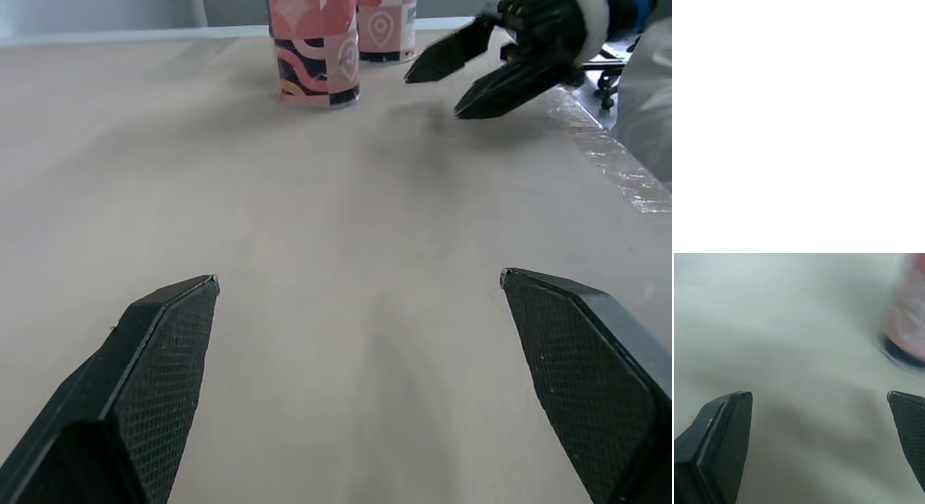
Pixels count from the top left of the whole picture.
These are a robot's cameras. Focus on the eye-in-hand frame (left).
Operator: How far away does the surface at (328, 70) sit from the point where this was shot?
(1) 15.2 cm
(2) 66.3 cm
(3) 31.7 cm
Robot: 3
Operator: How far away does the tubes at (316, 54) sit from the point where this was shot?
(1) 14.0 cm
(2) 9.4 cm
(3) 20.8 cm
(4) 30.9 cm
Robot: 4
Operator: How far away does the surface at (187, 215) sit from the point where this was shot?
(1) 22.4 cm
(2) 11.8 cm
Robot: 1
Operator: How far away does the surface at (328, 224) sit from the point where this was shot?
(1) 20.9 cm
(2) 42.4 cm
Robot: 1
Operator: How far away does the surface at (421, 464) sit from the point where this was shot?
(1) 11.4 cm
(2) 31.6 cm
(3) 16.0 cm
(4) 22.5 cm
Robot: 1
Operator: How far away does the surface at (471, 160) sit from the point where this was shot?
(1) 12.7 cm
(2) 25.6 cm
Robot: 2
